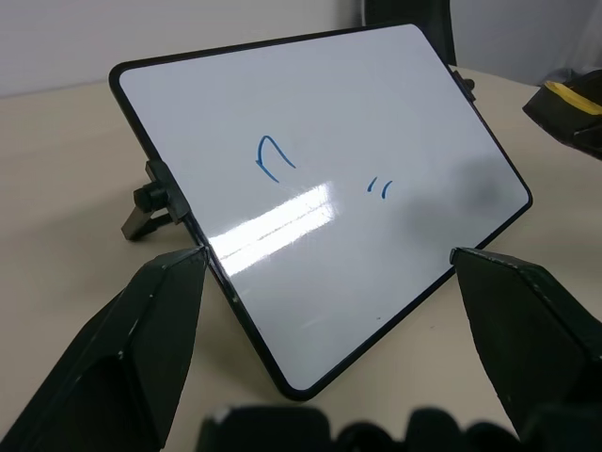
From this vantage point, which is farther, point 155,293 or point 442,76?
point 442,76

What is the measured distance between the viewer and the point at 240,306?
18.4 centimetres

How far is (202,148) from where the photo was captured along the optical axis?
20.1 centimetres

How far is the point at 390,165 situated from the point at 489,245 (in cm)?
12.6

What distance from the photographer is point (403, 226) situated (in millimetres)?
246

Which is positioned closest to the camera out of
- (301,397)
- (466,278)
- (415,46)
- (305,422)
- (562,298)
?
(305,422)

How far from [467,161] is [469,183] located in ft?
0.067

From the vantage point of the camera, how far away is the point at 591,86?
0.679ft

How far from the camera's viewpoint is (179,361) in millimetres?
79

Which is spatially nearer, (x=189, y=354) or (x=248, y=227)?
(x=189, y=354)

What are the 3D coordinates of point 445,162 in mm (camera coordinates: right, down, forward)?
(112, -51, 286)

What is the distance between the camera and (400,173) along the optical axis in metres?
0.260

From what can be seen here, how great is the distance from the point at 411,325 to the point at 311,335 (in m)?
0.082

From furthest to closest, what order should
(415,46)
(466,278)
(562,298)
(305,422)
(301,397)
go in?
(415,46), (301,397), (466,278), (562,298), (305,422)

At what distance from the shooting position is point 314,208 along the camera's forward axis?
8.68 inches

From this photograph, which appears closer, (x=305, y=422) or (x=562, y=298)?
(x=305, y=422)

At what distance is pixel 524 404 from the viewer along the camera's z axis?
7.1 centimetres

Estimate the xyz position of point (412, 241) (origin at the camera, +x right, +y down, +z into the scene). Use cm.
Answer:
(7.4, 0.9, 24.5)

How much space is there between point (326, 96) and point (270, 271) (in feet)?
0.429

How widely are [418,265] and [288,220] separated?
0.093 m

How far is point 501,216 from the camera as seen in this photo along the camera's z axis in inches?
11.64

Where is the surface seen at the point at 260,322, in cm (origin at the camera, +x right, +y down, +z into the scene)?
(-2.0, 4.7, 18.5)
